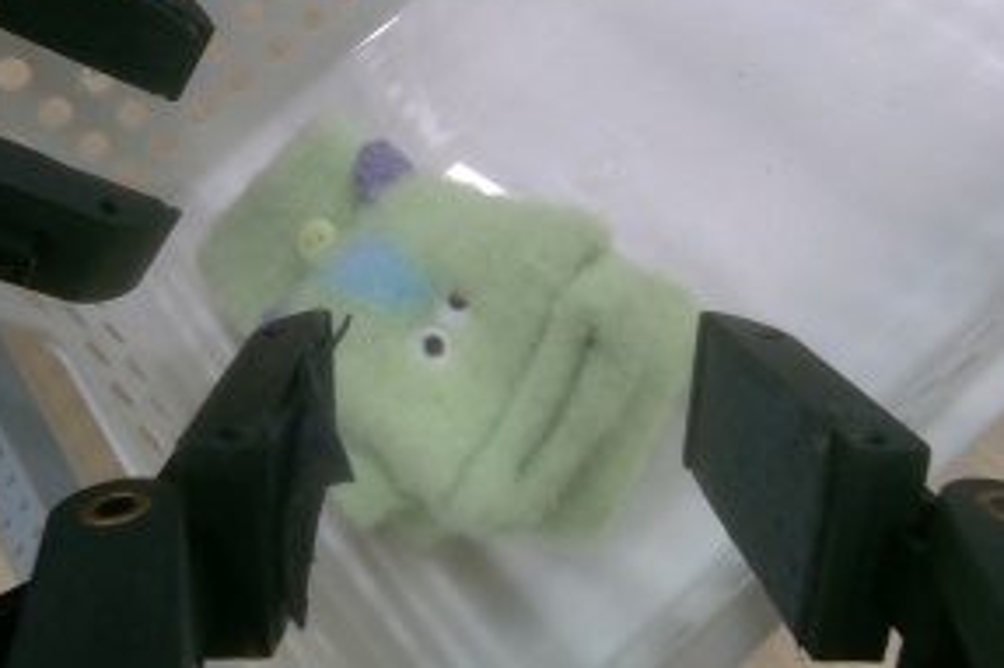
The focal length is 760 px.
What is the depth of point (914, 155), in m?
0.197
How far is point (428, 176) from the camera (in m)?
0.179
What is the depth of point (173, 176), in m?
0.246
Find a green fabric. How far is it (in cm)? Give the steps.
Location: (512, 358)
Opposite edges: (367, 526), (486, 197)
Apparent size = √((486 - 367)² + (526 - 197)²) = 350 px
Actual size ≈ 7.9 cm
Depth = focal length · actual size / apparent size = 760 · 7.9 / 350 = 17.2 cm
